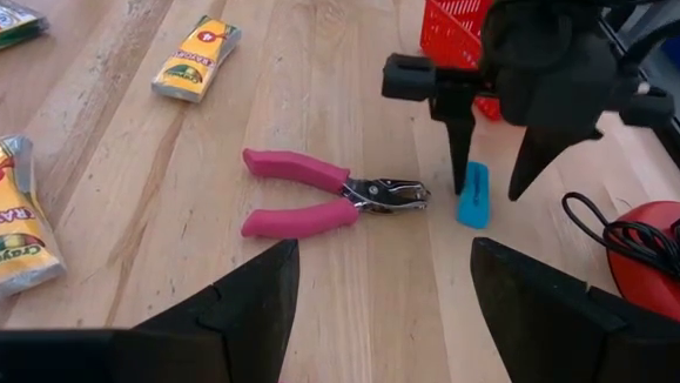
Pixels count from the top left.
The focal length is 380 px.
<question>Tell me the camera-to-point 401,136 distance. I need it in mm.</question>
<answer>about 325 mm</answer>
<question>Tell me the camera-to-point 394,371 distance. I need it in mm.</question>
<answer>about 212 mm</answer>
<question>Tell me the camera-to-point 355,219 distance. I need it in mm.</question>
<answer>about 254 mm</answer>
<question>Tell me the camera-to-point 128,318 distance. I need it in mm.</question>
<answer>about 200 mm</answer>
